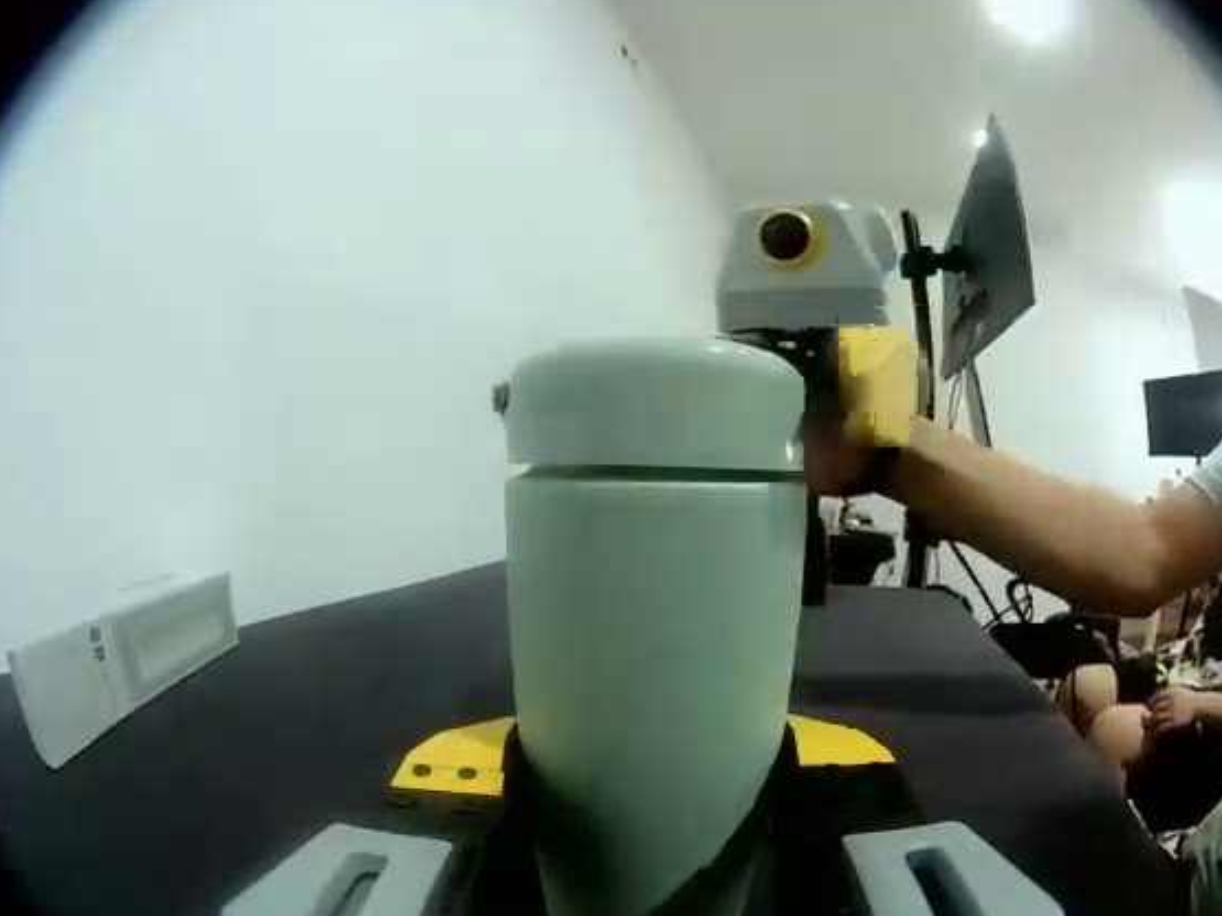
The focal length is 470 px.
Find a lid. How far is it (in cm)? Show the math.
Pixel: (663, 401)
Endpoints: (652, 465), (655, 340)
Span in the image = √((655 - 652)² + (465 - 340)²) = 125 px
Real span ≈ 1.9 cm
Distance = focal length × real span / span in the image = 470 × 1.9 / 125 = 7.1 cm
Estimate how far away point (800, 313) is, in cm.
16.8
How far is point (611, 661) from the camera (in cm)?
7.2
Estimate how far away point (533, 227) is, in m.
0.730
